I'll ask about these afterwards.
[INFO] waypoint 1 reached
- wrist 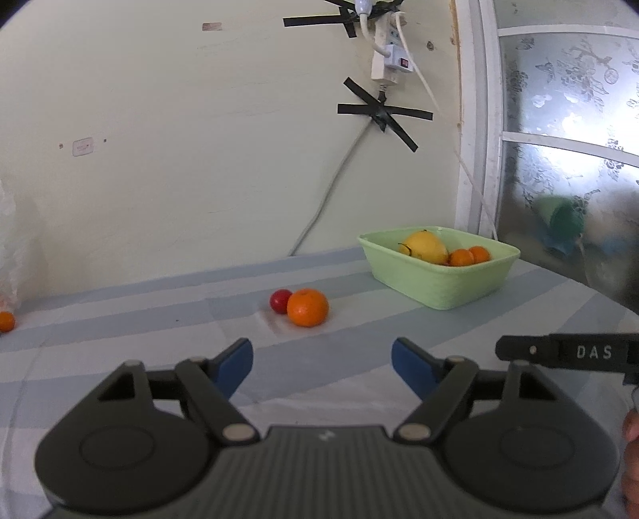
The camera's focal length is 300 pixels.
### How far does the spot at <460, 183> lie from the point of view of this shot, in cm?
Its depth is about 63.8 centimetres.

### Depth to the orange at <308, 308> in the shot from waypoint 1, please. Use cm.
Estimated at 26.1 centimetres.

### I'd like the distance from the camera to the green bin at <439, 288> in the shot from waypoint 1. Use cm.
Its depth is about 27.9 centimetres.

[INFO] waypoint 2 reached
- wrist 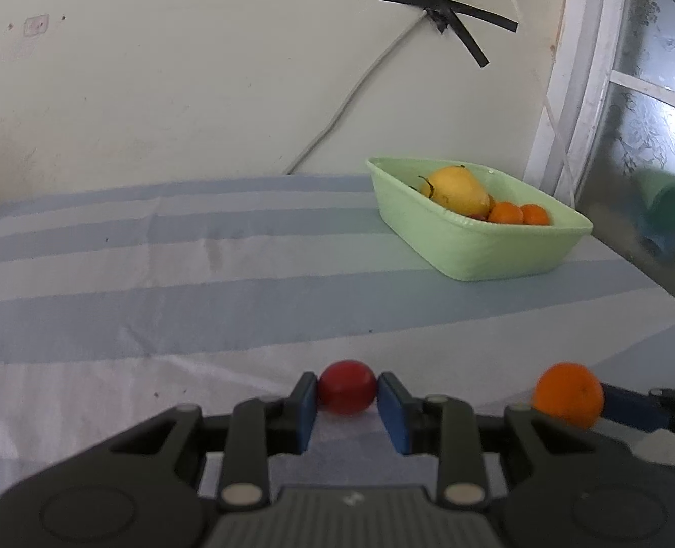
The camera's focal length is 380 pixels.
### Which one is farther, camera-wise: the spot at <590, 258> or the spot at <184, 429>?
The farther one is the spot at <590, 258>.

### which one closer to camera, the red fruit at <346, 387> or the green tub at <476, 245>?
The red fruit is nearer the lens.

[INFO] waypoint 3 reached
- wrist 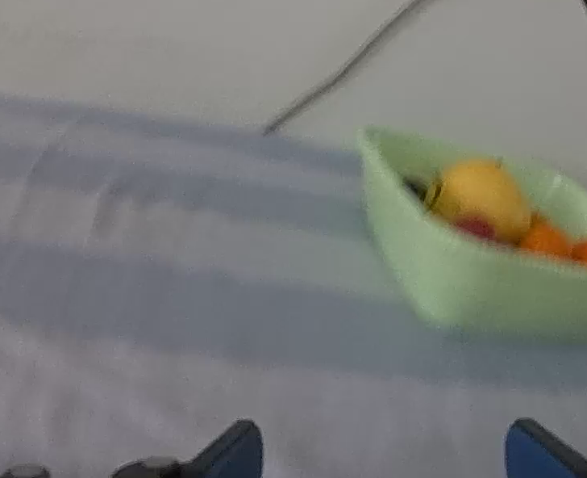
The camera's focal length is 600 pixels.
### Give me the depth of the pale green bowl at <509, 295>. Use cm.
About 26.2 centimetres from the camera.

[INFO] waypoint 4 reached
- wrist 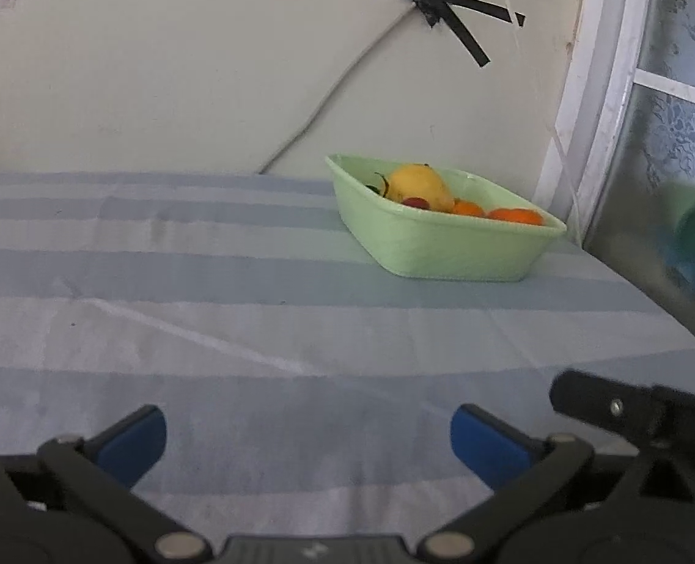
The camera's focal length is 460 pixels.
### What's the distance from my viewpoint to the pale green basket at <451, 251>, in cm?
Maybe 30.7 centimetres.

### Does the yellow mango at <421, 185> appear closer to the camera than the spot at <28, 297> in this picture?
No.

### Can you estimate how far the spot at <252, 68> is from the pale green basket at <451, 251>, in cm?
Around 32.5 centimetres, point to point.

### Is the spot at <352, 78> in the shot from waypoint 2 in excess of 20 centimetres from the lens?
Yes.

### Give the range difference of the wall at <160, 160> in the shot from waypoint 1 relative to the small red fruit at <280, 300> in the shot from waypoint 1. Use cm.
The wall at <160, 160> in the shot from waypoint 1 is 6.9 centimetres farther back.

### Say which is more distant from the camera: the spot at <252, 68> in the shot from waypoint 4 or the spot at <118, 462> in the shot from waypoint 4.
The spot at <252, 68> in the shot from waypoint 4 is the more distant one.

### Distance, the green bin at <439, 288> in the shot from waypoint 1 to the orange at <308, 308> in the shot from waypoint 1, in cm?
Just about 13.0 centimetres.

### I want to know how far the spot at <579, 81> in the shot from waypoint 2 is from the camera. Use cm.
Its depth is about 47.2 centimetres.

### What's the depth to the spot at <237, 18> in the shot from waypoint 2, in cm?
Estimated at 34.0 centimetres.

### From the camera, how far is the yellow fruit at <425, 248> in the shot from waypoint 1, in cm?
34.3 centimetres, roughly.

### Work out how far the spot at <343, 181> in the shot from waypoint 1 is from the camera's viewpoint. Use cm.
50.4 centimetres.

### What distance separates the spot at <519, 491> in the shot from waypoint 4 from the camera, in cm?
The camera is 7.3 centimetres from the spot at <519, 491> in the shot from waypoint 4.

